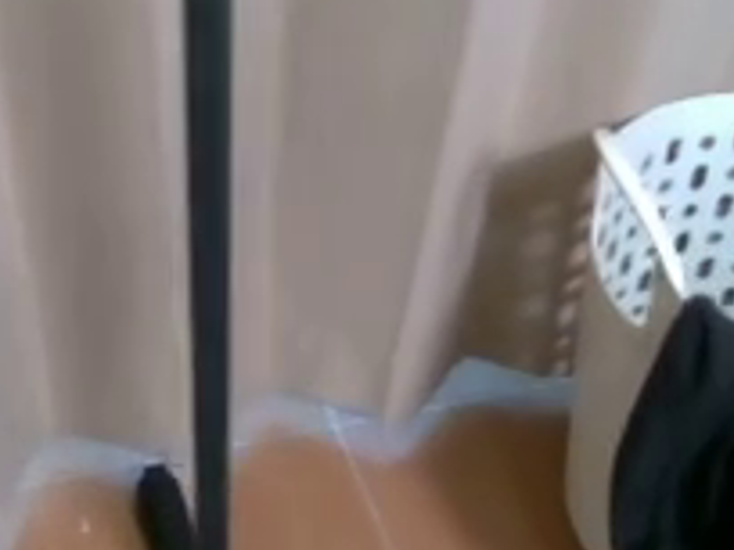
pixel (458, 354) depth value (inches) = 44.3
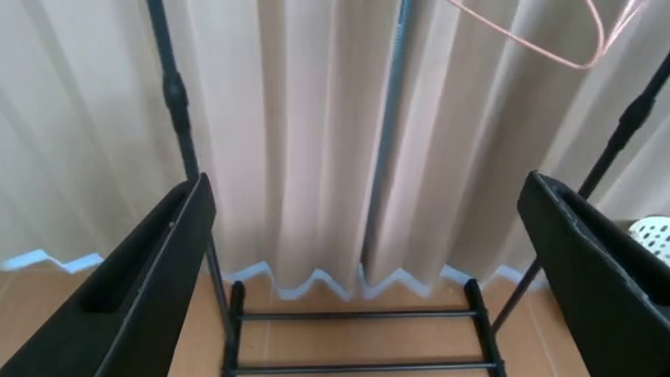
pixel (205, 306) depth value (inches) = 51.6
